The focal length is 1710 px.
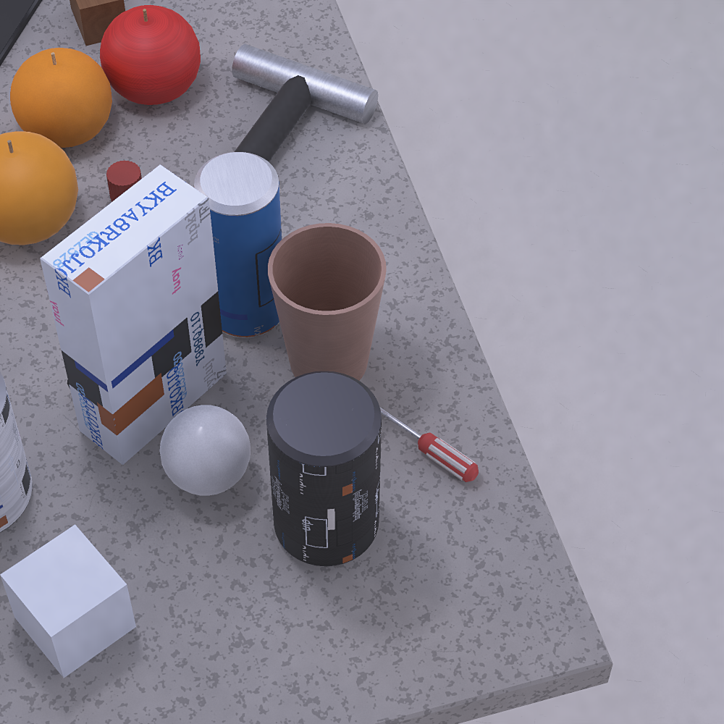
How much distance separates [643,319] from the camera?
2.120 metres

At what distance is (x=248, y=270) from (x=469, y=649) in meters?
0.279

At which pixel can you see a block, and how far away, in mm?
[69,600], 982 mm

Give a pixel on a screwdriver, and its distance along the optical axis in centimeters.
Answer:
[441,452], 109.0 centimeters

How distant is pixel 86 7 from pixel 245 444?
422mm

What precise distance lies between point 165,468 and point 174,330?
0.283 ft

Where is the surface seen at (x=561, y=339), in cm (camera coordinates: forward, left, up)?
(210.0, -24.5, 2.7)

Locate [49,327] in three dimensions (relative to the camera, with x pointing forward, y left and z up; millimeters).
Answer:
(1165, 213, 23)

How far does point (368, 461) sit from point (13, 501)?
0.233 meters

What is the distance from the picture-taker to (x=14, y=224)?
1.162m

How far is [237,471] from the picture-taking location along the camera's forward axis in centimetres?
105.9

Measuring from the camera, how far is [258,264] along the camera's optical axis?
1097mm

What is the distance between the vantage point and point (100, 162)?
125.5cm

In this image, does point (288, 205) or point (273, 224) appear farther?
point (288, 205)

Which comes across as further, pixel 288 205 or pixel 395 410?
pixel 288 205

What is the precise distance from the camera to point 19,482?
1.053 meters

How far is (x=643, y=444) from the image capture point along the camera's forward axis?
79.11 inches

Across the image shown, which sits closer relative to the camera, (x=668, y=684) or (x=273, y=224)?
(x=273, y=224)

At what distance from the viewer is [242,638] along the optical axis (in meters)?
1.027
